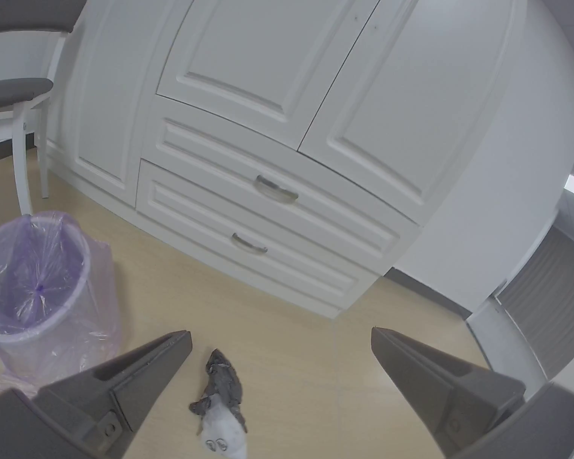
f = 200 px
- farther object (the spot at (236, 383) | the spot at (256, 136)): The spot at (256, 136)
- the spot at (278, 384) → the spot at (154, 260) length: 0.504 m
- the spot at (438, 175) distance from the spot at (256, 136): 0.460 m
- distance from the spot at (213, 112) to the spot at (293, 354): 0.670 m
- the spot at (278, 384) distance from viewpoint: 0.407 m
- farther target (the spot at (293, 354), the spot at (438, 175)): The spot at (293, 354)
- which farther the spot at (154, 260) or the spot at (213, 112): The spot at (154, 260)
